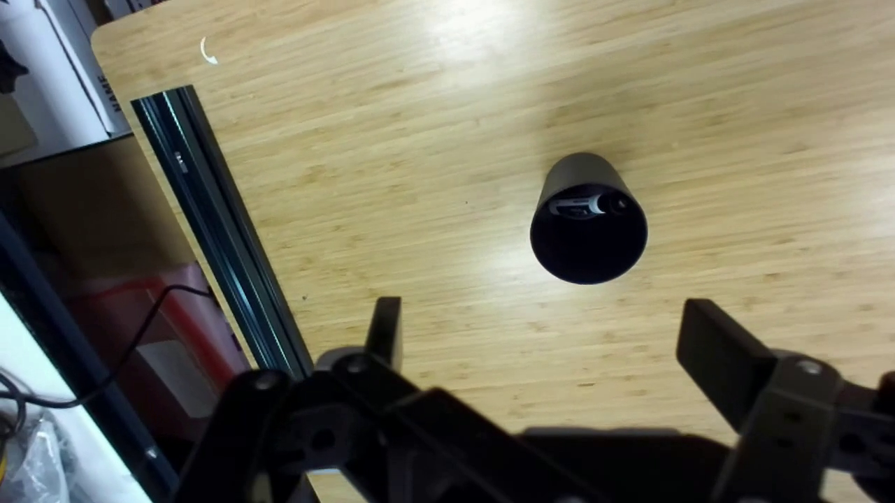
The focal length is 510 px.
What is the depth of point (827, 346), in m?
0.538
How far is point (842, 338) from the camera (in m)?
0.531
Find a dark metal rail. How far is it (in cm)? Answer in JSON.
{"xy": [219, 230], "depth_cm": 57.4}
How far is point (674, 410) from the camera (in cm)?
60.9
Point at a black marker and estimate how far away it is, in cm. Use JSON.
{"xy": [579, 208], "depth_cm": 44.7}
